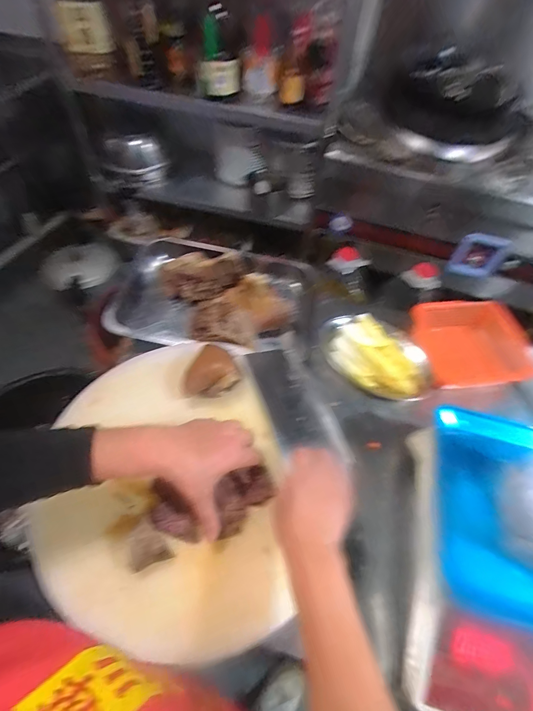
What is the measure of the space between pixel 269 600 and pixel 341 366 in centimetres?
39.7

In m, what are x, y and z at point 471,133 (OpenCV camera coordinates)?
(0.758, -0.820, 1.326)

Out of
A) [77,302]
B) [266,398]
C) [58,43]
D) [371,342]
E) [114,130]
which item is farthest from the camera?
[77,302]

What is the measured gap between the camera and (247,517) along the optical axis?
42.1 centimetres

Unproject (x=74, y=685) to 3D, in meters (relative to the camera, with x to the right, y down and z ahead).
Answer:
(-0.117, 0.201, 0.219)

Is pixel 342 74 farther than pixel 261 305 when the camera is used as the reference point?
Yes

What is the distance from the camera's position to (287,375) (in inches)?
21.48

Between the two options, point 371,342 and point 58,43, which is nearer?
point 371,342

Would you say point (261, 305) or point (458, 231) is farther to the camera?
point (458, 231)

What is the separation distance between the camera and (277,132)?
1.34 metres

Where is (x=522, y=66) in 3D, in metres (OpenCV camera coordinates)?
(1.194, -1.349, 1.673)

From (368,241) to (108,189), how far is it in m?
1.22

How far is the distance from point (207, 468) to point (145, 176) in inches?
60.57

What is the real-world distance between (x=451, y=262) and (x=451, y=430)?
1.06 meters

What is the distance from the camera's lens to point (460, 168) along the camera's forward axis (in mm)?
1191

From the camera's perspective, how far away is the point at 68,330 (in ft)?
5.38

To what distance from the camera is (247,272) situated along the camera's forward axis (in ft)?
2.34

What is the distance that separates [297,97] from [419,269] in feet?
2.41

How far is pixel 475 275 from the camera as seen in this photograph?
53.47 inches

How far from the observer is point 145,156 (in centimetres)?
150.5

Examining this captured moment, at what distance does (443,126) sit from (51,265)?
1.72m

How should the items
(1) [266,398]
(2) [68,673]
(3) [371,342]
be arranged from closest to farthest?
(2) [68,673]
(1) [266,398]
(3) [371,342]

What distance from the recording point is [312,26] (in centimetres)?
111.4
